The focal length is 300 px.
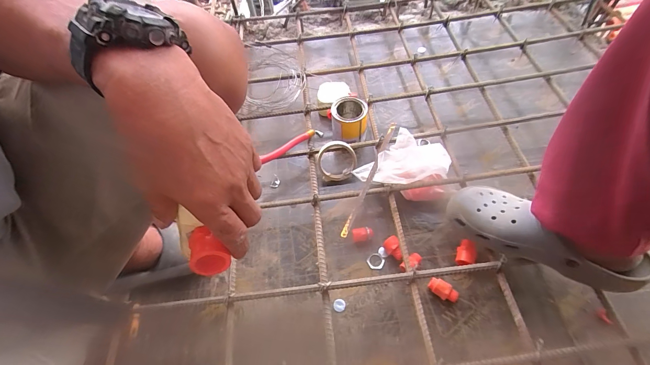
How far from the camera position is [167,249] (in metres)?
0.548

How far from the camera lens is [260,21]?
103.4 centimetres

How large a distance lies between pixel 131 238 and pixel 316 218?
345mm

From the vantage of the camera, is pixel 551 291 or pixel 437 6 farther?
pixel 437 6

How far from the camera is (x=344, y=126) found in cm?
70.6

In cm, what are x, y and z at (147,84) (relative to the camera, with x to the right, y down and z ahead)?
(-11.2, -6.2, 19.0)

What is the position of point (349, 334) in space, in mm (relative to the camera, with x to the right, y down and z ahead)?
(44, 270, 534)

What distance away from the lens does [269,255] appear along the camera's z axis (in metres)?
0.627

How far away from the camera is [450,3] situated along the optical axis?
111.2cm

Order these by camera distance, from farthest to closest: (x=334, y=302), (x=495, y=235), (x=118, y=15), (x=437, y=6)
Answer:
(x=437, y=6), (x=334, y=302), (x=495, y=235), (x=118, y=15)

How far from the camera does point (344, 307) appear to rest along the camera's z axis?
0.557m

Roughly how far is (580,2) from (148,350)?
1.463 meters

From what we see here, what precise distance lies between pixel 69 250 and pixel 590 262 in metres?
0.692

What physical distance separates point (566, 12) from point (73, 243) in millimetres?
1390

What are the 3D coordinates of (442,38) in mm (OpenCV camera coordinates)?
(387, -476, 991)

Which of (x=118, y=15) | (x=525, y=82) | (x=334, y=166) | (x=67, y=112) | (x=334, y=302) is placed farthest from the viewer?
(x=525, y=82)

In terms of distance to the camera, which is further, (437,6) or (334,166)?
(437,6)

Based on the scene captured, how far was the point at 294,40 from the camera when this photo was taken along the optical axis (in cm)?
91.6

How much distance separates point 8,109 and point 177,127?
0.781ft

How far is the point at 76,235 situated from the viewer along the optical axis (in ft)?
1.072

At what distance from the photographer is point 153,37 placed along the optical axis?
0.195m

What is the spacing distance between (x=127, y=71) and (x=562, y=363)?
0.697 metres

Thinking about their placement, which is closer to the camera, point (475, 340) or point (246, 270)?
point (475, 340)
